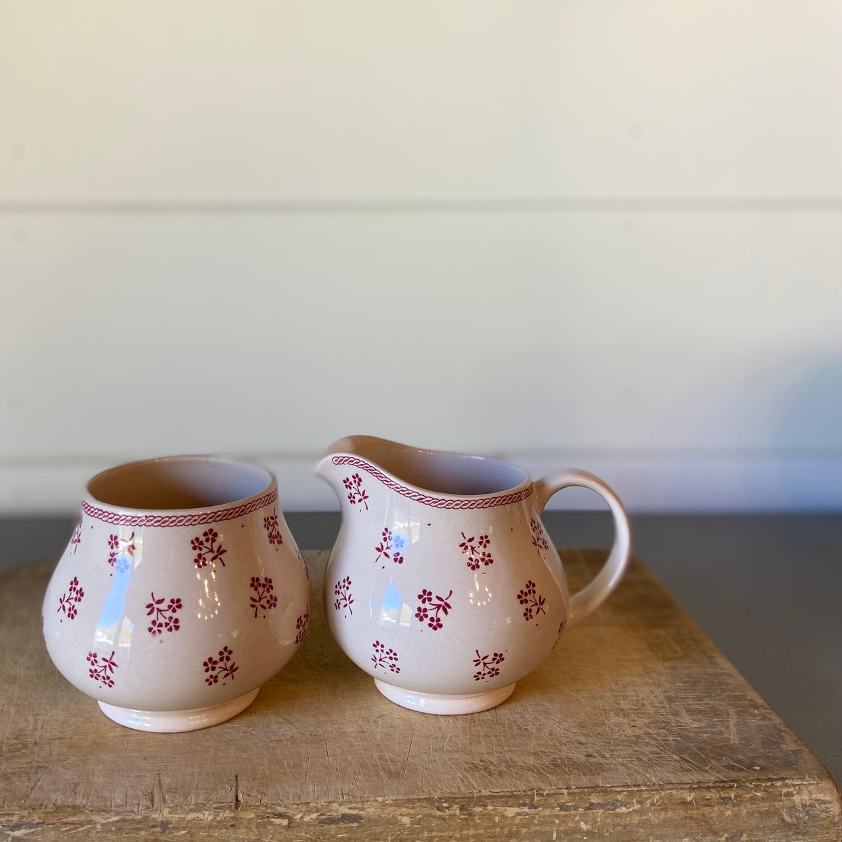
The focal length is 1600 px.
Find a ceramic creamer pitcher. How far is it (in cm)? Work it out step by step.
Location: (450, 572)
Edges: (318, 470), (555, 643)
Size in the image = sqrt((555 - 318)**2 + (643 - 470)**2) = 293 px
Actual size ~ 11.5 cm
Distance from the camera = focal length * actual size / size in the image = 1600 * 11.5 / 293 = 62.8 cm
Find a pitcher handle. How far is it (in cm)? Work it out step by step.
Location: (618, 547)
Edges: (576, 469), (605, 599)
Size in the image = sqrt((605 - 576)**2 + (599 - 469)**2) = 133 px
Actual size ~ 5.6 cm
Distance from the camera = focal length * actual size / size in the image = 1600 * 5.6 / 133 = 67.4 cm
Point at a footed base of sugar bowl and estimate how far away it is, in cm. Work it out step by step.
Location: (179, 715)
Edges: (106, 717), (253, 702)
Size in the image = sqrt((253 - 106)**2 + (717 - 702)**2) = 148 px
Actual size ~ 5.7 cm
Distance from the camera = focal length * actual size / size in the image = 1600 * 5.7 / 148 = 61.6 cm
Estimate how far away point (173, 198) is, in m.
0.98
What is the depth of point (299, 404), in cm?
100.4
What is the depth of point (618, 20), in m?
0.98
